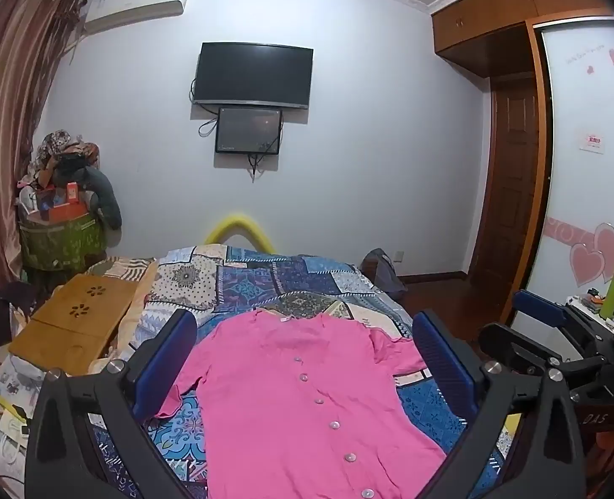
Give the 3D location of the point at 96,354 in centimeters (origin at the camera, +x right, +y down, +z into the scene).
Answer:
(-52.0, 26.8, 44.6)

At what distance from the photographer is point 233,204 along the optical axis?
163.7 centimetres

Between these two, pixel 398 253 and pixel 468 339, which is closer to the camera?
pixel 468 339

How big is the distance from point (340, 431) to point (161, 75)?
6.377ft

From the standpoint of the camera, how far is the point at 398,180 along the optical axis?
1.849m

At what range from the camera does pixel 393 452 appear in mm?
263

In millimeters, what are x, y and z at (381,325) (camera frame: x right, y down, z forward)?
(183, 188, 604)

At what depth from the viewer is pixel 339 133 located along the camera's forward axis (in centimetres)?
163.4

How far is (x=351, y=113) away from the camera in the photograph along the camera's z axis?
1601mm

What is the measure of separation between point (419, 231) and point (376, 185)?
597 millimetres

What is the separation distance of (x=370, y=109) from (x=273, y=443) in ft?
6.233

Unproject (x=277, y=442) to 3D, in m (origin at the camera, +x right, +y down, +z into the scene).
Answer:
(-0.037, 0.249, 0.266)

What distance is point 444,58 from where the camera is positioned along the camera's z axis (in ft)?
5.148

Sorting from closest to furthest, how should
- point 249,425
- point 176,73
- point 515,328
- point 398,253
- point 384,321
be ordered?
1. point 249,425
2. point 384,321
3. point 515,328
4. point 176,73
5. point 398,253

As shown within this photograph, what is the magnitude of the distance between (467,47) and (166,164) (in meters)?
2.388

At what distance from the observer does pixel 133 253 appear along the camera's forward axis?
1.567 metres

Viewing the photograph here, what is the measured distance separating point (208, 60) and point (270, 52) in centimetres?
39.8

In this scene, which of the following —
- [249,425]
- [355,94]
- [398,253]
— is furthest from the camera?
[398,253]

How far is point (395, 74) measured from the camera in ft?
5.100

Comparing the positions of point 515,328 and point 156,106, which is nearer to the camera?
point 515,328

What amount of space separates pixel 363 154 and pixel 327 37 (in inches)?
36.09

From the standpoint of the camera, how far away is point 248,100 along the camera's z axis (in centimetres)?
136.5
